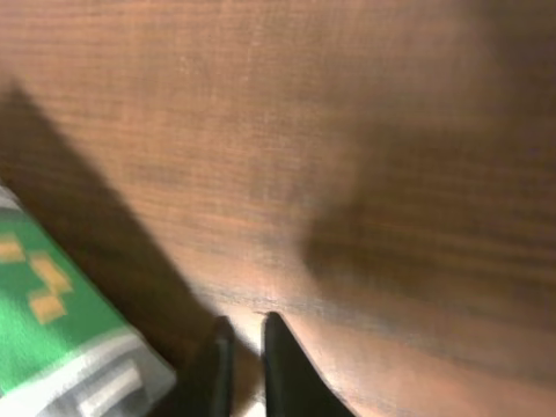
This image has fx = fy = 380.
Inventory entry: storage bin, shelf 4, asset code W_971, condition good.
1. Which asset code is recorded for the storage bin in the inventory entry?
W_971
2. Please verify whether the lens is less than 250 millimetres from the green label seen at (5, 289). Return a boolean.
true
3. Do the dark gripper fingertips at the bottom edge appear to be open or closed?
Nearly or fully closed
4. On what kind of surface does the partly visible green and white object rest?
A brown wood-grain surface
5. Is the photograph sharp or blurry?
Blurry
